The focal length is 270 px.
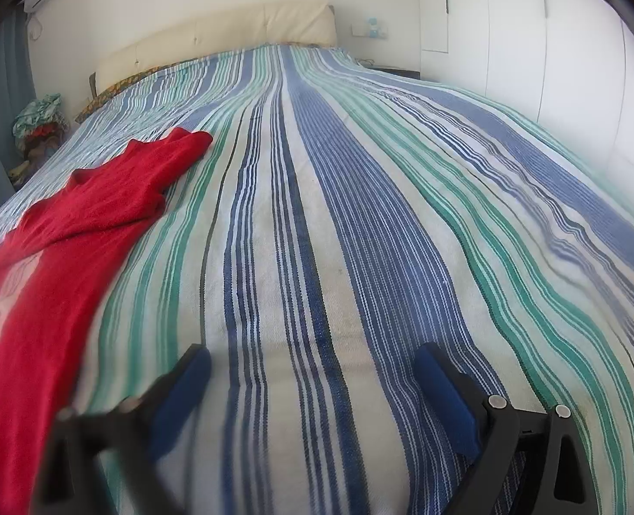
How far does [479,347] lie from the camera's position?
0.101m

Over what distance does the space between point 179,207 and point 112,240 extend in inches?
2.50

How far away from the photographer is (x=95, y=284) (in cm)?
12.5

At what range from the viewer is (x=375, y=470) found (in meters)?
0.070

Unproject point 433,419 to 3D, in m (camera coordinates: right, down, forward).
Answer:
(0.046, 0.062, 0.082)

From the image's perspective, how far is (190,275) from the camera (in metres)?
0.142

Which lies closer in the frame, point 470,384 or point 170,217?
point 470,384

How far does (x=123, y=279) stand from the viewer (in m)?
0.137

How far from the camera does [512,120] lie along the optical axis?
0.213 m

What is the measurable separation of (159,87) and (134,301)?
1.513 m

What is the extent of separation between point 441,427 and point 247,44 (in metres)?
1.742

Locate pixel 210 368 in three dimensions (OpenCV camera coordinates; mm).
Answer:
(-46, 48, 101)

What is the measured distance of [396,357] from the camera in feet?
0.346

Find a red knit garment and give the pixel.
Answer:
(48, 244)

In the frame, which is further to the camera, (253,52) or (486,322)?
(253,52)

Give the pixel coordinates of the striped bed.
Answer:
(351, 235)

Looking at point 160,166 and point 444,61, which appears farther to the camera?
point 444,61

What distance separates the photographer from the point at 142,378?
0.096 meters

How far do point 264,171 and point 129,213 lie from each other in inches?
4.79
